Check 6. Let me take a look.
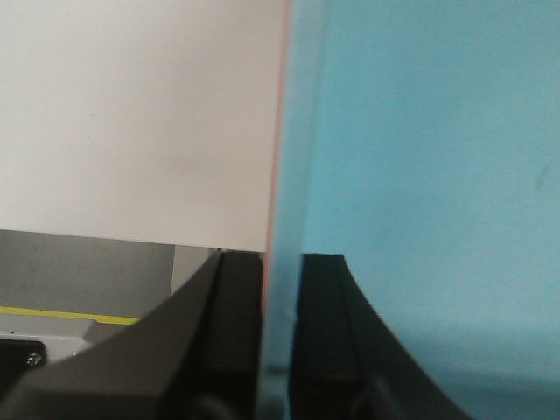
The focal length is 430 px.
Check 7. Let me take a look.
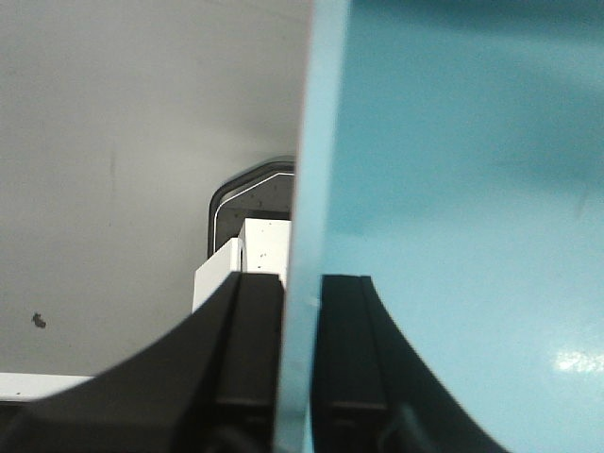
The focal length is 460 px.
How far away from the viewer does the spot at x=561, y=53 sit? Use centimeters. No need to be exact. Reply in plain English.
Looks like 17 cm.
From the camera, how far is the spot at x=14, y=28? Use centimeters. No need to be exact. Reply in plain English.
101 cm.
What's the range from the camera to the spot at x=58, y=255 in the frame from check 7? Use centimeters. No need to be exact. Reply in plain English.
Somewhere near 102 cm.
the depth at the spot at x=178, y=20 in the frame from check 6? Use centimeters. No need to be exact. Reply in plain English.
Close to 24 cm.
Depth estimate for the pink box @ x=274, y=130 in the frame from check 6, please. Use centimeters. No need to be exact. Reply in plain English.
The camera is 26 cm from the pink box @ x=274, y=130 in the frame from check 6.
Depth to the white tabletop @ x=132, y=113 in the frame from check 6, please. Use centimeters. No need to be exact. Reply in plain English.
About 26 cm.
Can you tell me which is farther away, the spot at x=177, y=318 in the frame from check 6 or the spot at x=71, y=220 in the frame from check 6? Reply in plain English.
The spot at x=71, y=220 in the frame from check 6 is deeper.
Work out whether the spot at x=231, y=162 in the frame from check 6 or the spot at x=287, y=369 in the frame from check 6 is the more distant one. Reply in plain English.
Probably the spot at x=231, y=162 in the frame from check 6.
